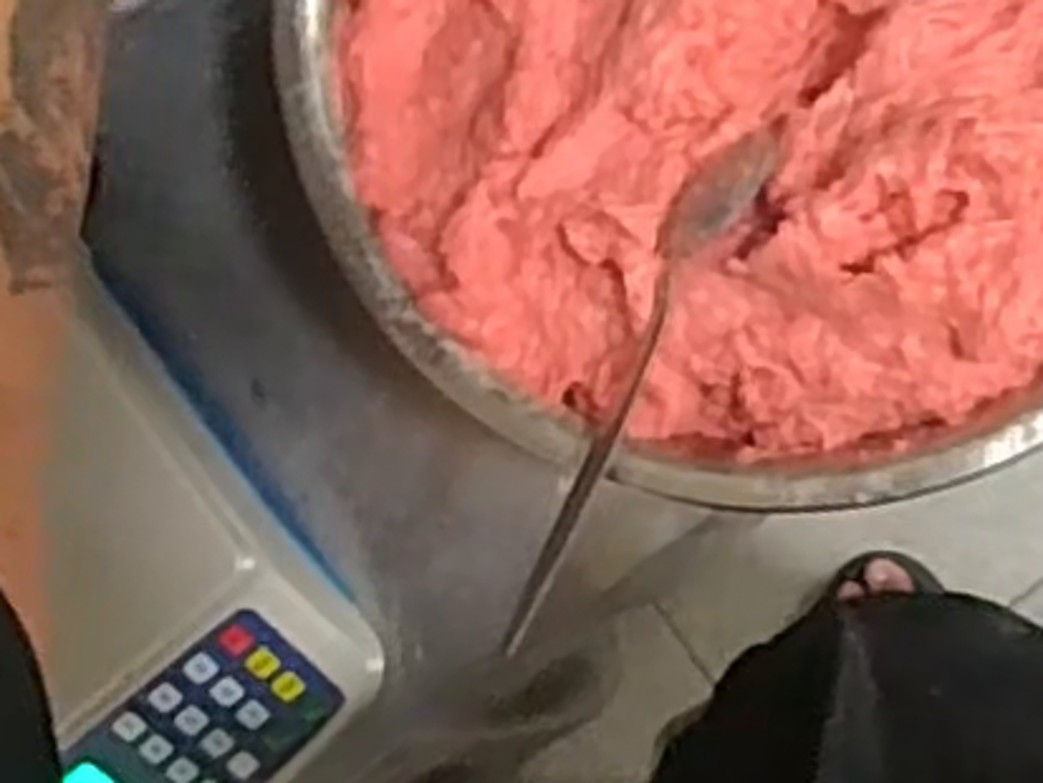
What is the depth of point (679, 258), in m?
0.420
